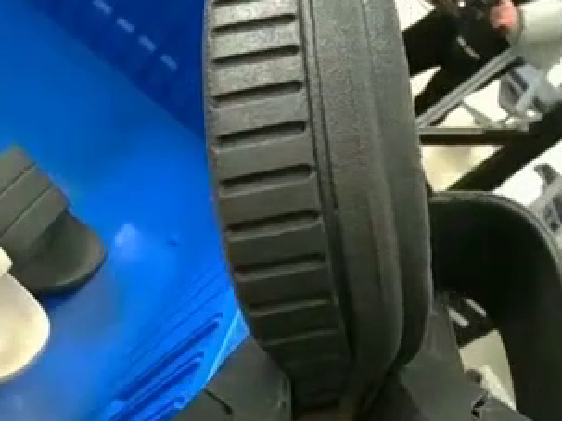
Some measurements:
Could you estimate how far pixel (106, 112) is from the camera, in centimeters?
68.5cm
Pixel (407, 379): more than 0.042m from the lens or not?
yes
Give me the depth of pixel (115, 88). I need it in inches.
28.2in
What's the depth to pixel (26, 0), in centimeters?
70.5cm
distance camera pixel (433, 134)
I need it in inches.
34.2in
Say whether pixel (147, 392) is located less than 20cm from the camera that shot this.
no
